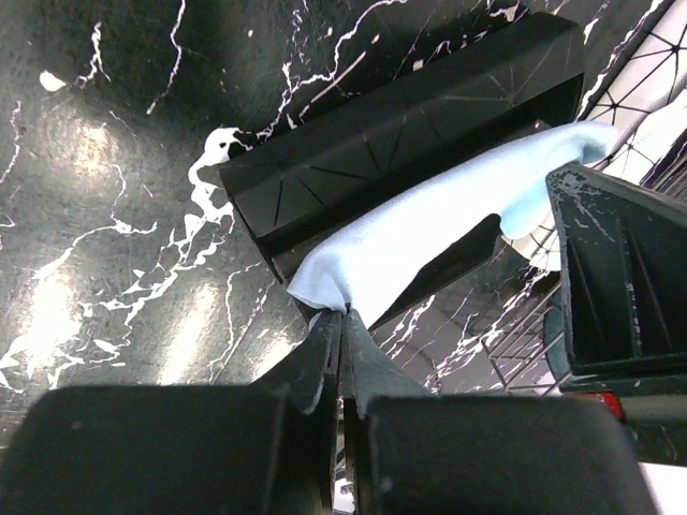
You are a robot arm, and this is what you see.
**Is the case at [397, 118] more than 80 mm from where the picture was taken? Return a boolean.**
true

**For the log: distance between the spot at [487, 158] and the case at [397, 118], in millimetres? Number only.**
38

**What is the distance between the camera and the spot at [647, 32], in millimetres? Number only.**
232

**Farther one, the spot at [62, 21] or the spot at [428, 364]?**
spot at [428, 364]

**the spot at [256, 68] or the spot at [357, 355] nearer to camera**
spot at [357, 355]

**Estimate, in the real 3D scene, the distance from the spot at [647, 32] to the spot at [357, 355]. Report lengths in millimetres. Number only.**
262

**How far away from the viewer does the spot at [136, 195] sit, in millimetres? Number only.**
161

